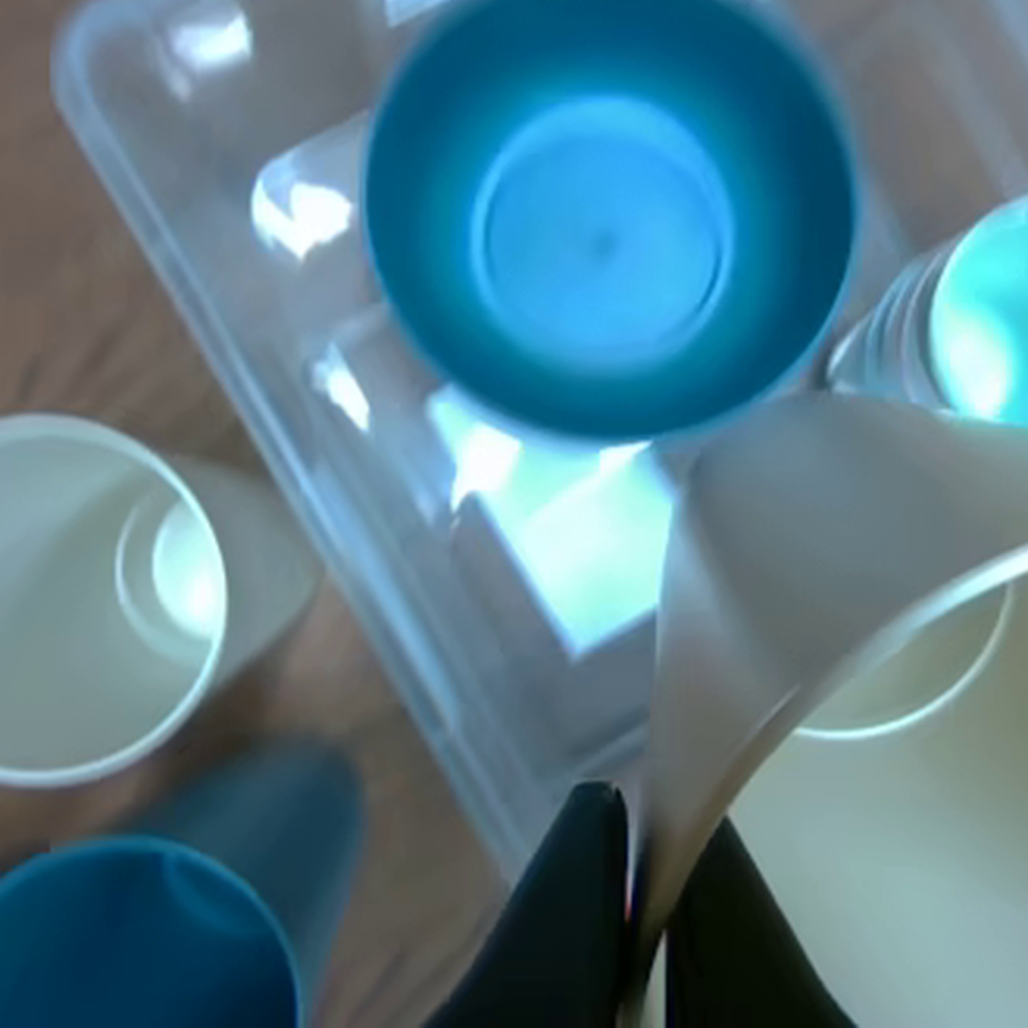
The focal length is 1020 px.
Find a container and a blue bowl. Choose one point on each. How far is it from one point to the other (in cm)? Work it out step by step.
Container: at (485, 526), depth ≈ 42.6 cm
Blue bowl: at (610, 195), depth ≈ 40.5 cm
Gap across the image ≈ 14.3 cm
Depth gap = 42.6 - 40.5 = 2.1 cm
Distance = √(gap across the image² + depth gap²) = √(14.3² + 2.1²) = 14.5 cm
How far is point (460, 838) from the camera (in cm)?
42.4
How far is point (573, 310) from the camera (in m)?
0.402
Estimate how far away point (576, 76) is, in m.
0.387
